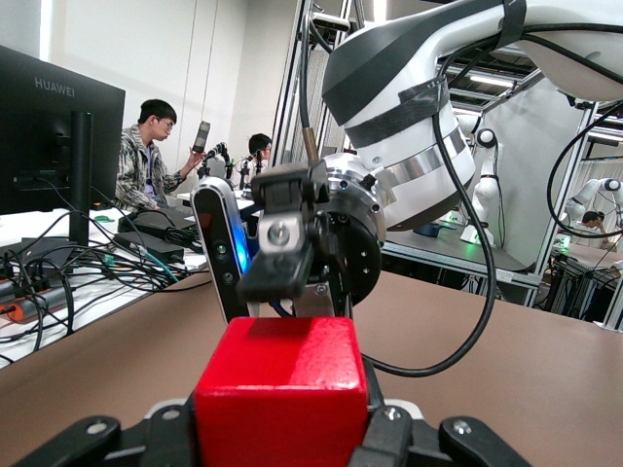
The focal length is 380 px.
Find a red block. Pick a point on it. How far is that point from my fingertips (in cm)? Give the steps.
Where the fingertips would meet: pixel (290, 380), depth ≈ 16.4 cm
Red block: pixel (282, 391), depth ≈ 10.9 cm
Ahead = object depth - fingertip depth = 10.9 - 16.4 = -5.5 cm
Right of the fingertips ≈ 0.1 cm
Down from the fingertips ≈ -1.8 cm
Distance = √(ahead² + right² + down²) = √((-5.5)² + 0.1² + (-1.8)²) = 5.8 cm
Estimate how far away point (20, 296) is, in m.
0.643
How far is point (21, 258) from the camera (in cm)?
75.0
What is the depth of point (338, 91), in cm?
31.5
